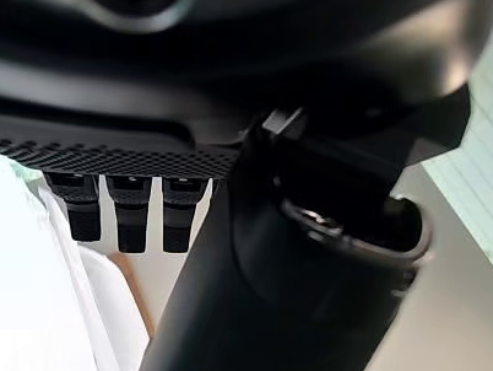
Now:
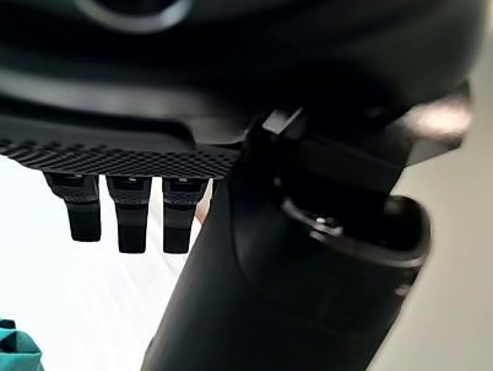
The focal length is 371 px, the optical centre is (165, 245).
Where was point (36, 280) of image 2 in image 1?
out of view
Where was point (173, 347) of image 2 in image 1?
on the gripper
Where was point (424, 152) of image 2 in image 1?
on the gripper
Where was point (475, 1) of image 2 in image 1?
on the gripper
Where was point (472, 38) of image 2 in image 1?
on the gripper
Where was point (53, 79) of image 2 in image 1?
on the gripper
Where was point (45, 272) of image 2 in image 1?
out of view
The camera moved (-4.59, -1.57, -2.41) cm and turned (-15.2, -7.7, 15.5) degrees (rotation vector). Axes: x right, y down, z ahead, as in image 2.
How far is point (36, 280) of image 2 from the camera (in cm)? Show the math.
In image 1: out of view, so can't triangulate
Estimated depth: about 38.1 cm
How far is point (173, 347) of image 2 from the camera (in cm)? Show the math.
In image 1: it moves with the camera, so can't triangulate
Estimated depth: about 7.3 cm
